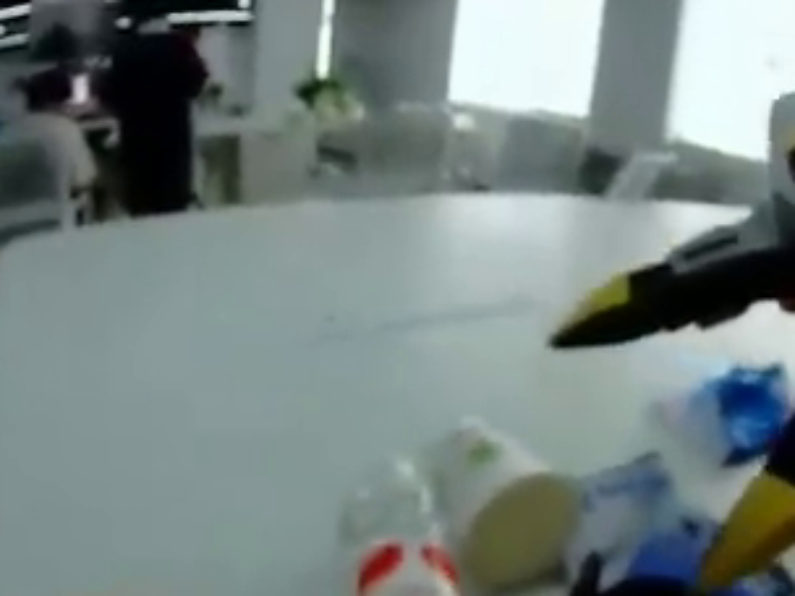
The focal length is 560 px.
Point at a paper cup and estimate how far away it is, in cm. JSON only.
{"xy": [506, 508], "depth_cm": 26.0}
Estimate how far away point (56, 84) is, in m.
1.87
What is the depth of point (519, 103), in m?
3.69
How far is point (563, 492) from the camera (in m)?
0.27
